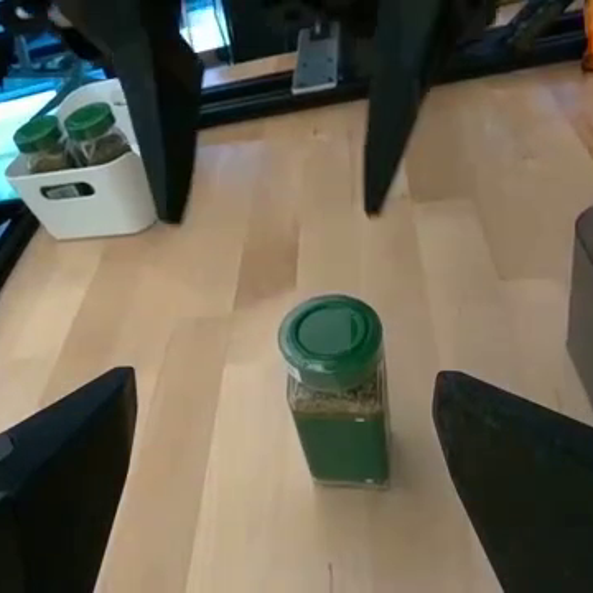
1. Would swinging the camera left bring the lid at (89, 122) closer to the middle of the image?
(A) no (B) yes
B
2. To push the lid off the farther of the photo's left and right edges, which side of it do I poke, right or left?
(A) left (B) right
A
